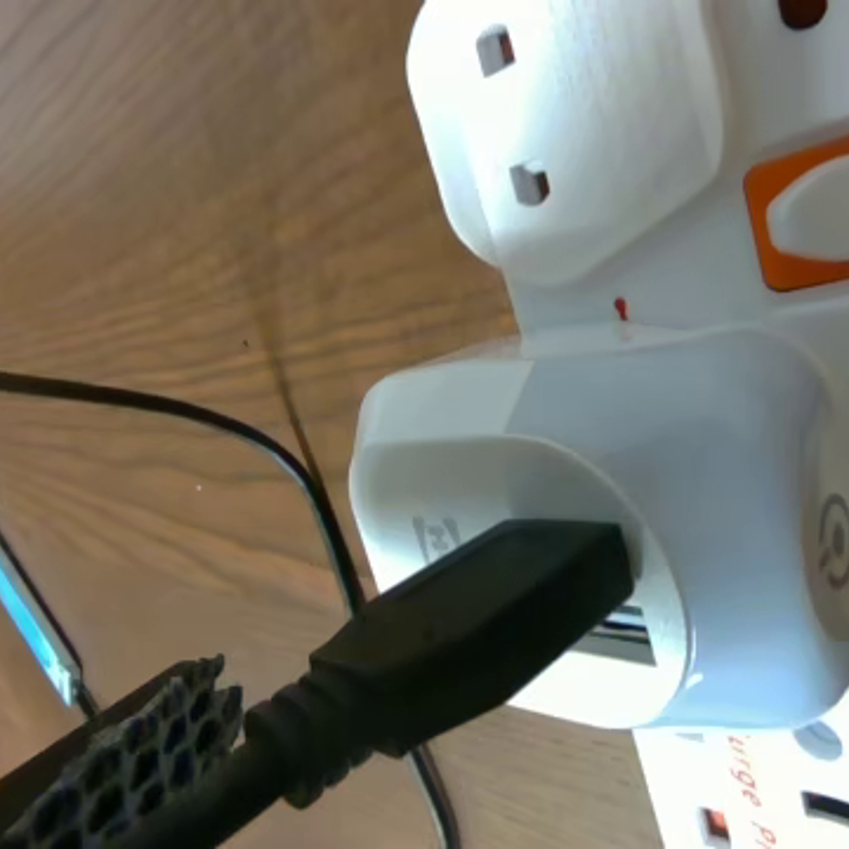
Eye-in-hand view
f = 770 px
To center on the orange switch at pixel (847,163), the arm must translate right.
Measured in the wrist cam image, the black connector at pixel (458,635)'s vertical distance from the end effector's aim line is 3.0 cm up.
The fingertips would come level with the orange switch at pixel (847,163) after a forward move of 1.9 cm.
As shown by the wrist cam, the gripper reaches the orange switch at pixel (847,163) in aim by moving up.
